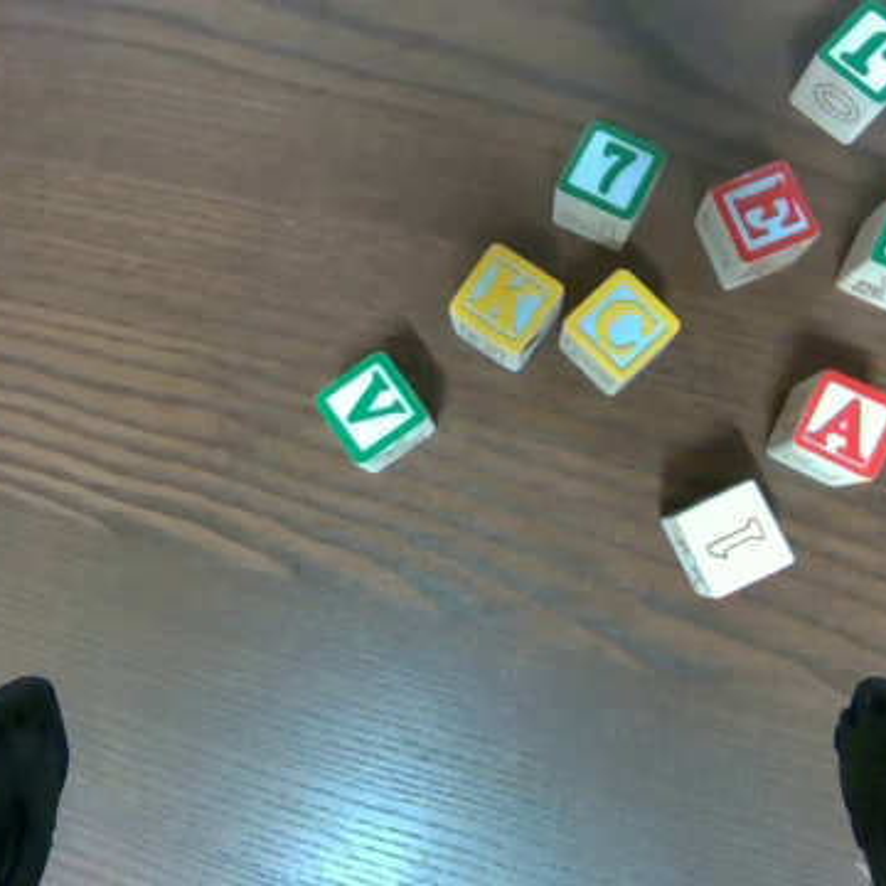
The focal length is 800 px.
- Poking the yellow cube at column 621, row 328 so it moves toward the image's vertical centre line: left or right side?
- right
- If a cursor that belongs on the yellow cube at column 621, row 328 sat on the wooden cube at column 835, row 434 instead, which way would it be off, left or right?
- right
